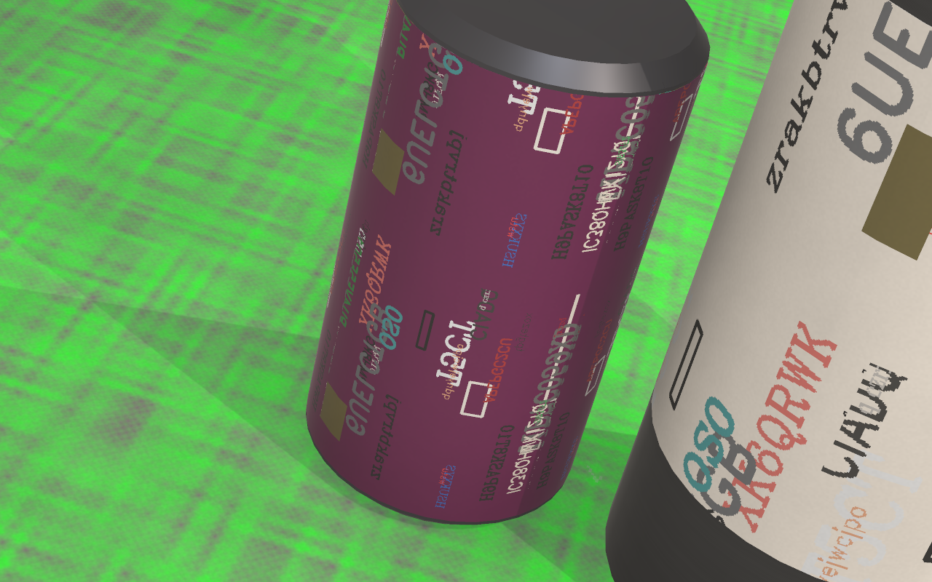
> What is the Euclidean distance between pixel (755, 148) and the can located at (494, 243)?
0.054 m
> how far pixel (488, 536) from pixel (191, 381)
0.083 m
> how far away is pixel (755, 148) from the camera in this shot
0.316 m
> Guess how far the can located at (494, 243) is from the lens.
0.326 m
> What is the true 3D distance from pixel (148, 319) to pixel (459, 255)?
0.116 m
> Which of pixel (459, 255) and pixel (191, 381) is the camera farther from?
pixel (191, 381)
> pixel (609, 302) or pixel (207, 264) nearer to camera
pixel (609, 302)
> the camera and pixel (148, 319) more than 0.2 m apart?
yes
